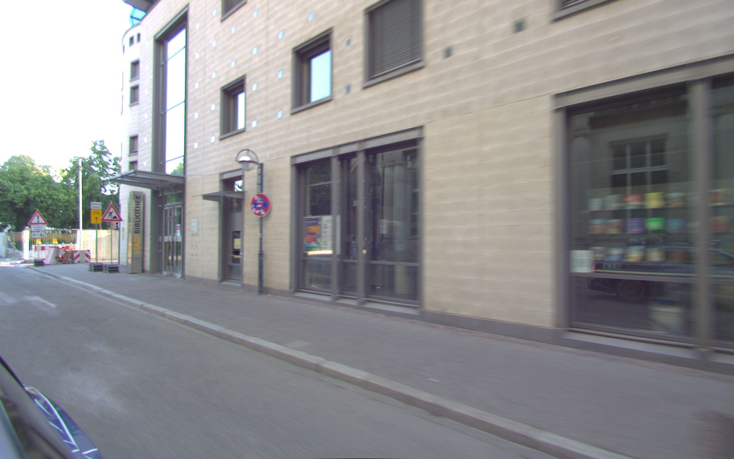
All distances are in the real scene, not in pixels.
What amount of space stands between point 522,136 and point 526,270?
74.9 inches

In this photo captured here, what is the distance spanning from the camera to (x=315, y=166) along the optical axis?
9.16 metres

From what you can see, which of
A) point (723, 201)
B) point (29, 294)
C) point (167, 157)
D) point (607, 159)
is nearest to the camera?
point (723, 201)

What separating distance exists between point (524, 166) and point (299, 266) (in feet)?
18.5

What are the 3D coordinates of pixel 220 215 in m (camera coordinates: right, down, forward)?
(-4.30, -0.39, 11.65)

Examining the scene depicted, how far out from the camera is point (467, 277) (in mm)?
6084

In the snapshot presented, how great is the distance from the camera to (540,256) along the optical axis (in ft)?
17.5

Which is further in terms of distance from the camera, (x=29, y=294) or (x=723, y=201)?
(x=29, y=294)

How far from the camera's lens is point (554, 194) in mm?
5271

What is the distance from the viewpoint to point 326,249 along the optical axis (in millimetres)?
8740

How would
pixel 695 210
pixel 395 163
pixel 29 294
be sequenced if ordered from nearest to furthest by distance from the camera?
pixel 695 210, pixel 395 163, pixel 29 294

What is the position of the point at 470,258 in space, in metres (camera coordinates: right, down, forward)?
(1.74, 0.47, 6.08)

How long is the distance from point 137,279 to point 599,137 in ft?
48.1

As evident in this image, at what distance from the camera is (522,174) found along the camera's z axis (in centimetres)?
556

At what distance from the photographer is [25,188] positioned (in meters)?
46.2

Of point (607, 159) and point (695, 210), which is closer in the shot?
point (695, 210)

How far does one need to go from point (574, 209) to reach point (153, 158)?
15.6 m

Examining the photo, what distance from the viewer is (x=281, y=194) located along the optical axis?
953 cm

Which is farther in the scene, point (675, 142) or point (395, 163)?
point (395, 163)

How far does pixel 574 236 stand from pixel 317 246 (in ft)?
17.9

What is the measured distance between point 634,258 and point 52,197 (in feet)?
193

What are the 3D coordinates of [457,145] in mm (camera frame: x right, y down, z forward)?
(1573, -1321, 6274)

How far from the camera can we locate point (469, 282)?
604 cm
